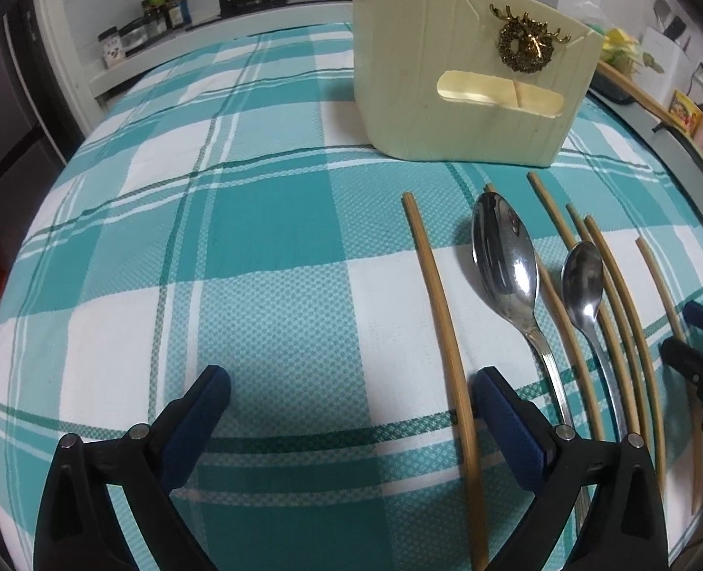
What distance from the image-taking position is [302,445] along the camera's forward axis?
0.314ft

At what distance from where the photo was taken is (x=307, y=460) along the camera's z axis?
0.305 ft

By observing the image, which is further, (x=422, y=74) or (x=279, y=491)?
(x=422, y=74)

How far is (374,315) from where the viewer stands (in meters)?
0.12

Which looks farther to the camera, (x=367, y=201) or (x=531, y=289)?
(x=367, y=201)

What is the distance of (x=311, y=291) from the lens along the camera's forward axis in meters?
0.13

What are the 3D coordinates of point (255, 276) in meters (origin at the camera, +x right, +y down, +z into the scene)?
(-0.045, -0.004, 0.132)

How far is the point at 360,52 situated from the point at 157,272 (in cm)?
19.2

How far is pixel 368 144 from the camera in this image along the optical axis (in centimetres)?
18.5

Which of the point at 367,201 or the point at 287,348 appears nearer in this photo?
the point at 287,348

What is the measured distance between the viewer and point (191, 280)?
0.431ft

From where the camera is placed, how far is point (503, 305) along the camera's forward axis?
0.383 feet

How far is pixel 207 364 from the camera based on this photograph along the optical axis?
4.35 inches

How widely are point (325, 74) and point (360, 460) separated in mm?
336

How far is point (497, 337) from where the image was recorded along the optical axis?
11.5cm

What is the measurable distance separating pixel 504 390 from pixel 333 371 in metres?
0.06

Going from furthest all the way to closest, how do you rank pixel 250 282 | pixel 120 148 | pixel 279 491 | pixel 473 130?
1. pixel 120 148
2. pixel 473 130
3. pixel 250 282
4. pixel 279 491

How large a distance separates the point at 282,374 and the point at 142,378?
0.229 feet

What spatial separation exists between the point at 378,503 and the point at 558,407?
0.09m

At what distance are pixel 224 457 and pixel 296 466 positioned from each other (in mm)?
29

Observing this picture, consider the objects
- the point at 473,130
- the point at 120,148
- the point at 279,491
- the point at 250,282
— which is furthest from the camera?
the point at 120,148

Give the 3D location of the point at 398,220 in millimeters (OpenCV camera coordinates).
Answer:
(24, -34, 148)

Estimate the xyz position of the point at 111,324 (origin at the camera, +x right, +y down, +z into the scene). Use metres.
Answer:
(-0.129, 0.021, 0.119)
